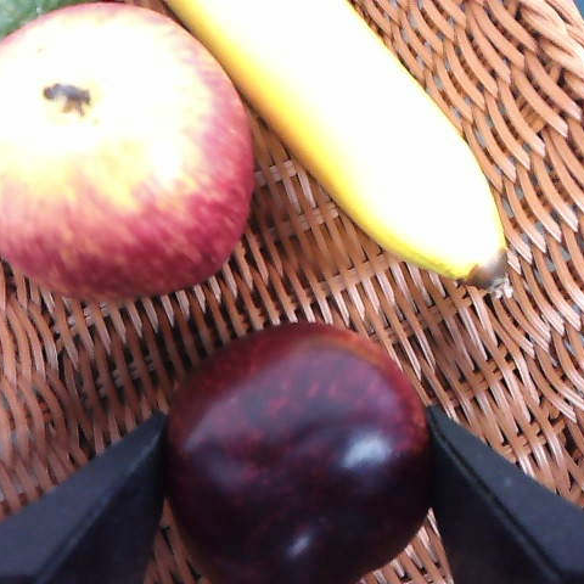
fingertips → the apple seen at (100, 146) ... 74 mm
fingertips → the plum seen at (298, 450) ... 28 mm
